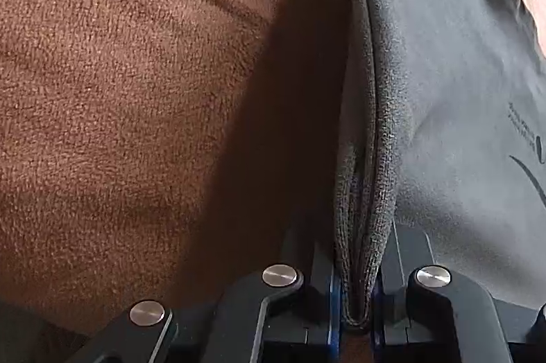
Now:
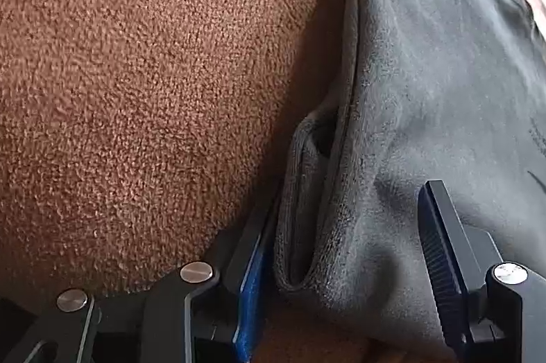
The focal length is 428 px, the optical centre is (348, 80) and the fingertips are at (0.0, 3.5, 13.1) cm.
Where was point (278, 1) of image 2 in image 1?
[231, 51]
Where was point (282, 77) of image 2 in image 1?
[235, 125]
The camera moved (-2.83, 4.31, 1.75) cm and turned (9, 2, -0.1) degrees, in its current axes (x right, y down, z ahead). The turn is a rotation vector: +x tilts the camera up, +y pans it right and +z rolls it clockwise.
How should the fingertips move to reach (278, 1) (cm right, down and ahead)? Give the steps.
Match in image 1: (231, 51)
Lens distortion: small
Corrected for the turn = (231, 51) rotated by (-9, -2, 0.1) degrees = (215, 118)
Parallax in y = 118 - 1 = 117 px
Pixels from centre = 118 - 80 = 38 px
Depth = (focal length × move down - pixels from centre × move ahead) / parallax = (428 × 4.31 - 38 × 1.75) / 117 = (1844.68 - 66.5) / 117 = 1778.18 / 117 = 15.2 cm
Right of the camera = (x - centre x) × depth / focal length = (278 - 348) × 15.2 / 428 = -2.5 cm
Down from the camera = (y - centre y) × depth / focal length = (1 - 80) × 15.2 / 428 = -2.8 cm
Offset = (right, down, depth) - fingertips = (-2.5, -2.8, 15.2) - (0.0, 3.5, 13.1) = (-2.5, -6.3, 2.1) cm
Between the fingers? no
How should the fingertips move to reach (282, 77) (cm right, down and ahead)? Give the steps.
Match in image 1: (235, 125)
Lens distortion: small
Corrected for the turn = (235, 125) rotated by (-9, -2, 0.1) degrees = (215, 195)
Parallax in y = 195 - 77 = 118 px
Pixels from centre = 195 - 80 = 115 px
Depth = (focal length × move down - pixels from centre × move ahead) / parallax = (428 × 4.31 - 115 × 1.75) / 118 = (1844.68 - 201.25) / 118 = 1643.43 / 118 = 13.9 cm
Right of the camera = (x - centre x) × depth / focal length = (282 - 348) × 13.9 / 428 = -2.1 cm
Down from the camera = (y - centre y) × depth / focal length = (77 - 80) × 13.9 / 428 = -0.1 cm
Offset = (right, down, depth) - fingertips = (-2.1, -0.1, 13.9) - (0.0, 3.5, 13.1) = (-2.1, -3.6, 0.8) cm
Between the fingers? no
